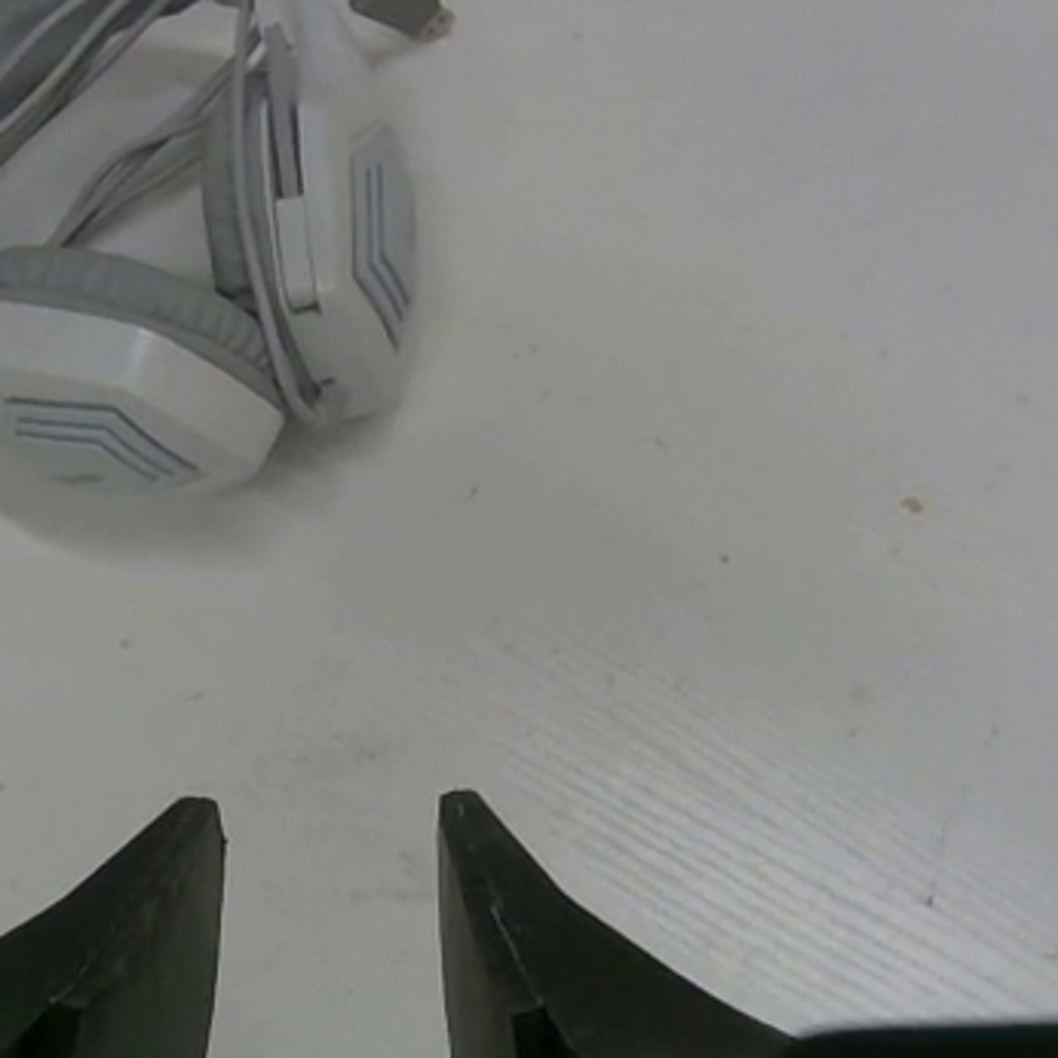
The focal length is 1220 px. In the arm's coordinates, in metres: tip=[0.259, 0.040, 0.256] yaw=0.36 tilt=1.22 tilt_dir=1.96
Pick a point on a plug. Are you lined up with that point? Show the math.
Plug: at (418, 13)
Going straight down, the gripper lands at: (423, 986)
Error right in the picture ~ 0.009 m
Error up in the picture ~ 0.363 m
Picture right, in the arm's axes = (cos(yaw), sin(yaw)) = (cos(0.36), sin(0.36)) = (0.936, 0.352)
Picture up, in the arm's axes = (-sin(yaw), cos(yaw)) = (-0.352, 0.936)
Move = error right * picture right + error up * picture up = 0.009 * (0.936, 0.352) + 0.363 * (-0.352, 0.936) = (-0.119, 0.343) m
Goal = tip + move = (0.259, 0.040) + (-0.119, 0.343) = (0.140, 0.383) m
Length of the move = sqrt((-0.119)**2 + 0.343**2) = 0.363 m
Lined up (within 0.02 m)? 0.363 >= 0.02, so no
